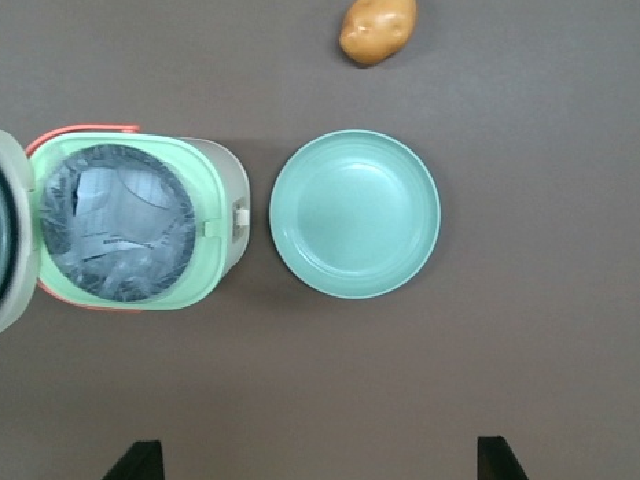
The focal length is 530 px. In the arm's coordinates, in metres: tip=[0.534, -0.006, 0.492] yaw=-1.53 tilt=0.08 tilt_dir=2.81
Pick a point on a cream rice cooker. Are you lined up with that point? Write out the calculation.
Cream rice cooker: pixel (135, 229)
Going straight down, the gripper lands at: (364, 211)
Error right in the image ≈ -0.196 m
Error up in the image ≈ 0.011 m (measured in the arm's xy plane; from this camera angle, the point appears below the landing spot)
Image right, in the arm's axes = (cos(yaw), sin(yaw)) = (cos(-1.53), sin(-1.53)) = (0.041, -0.999)
Image up, in the arm's axes = (-sin(yaw), cos(yaw)) = (0.999, 0.041)
Move = error right × image right + error up × image up = -0.196 × (0.041, -0.999) + 0.011 × (0.999, 0.041) = (0.003, 0.196) m
New position = tip + move = (0.534, -0.006) + (0.003, 0.196) = (0.537, 0.190) m
Length of the move = √(0.003² + 0.196²) = 0.196 m
Lined up (within 0.02 m)? 0.196 ≥ 0.02, so no
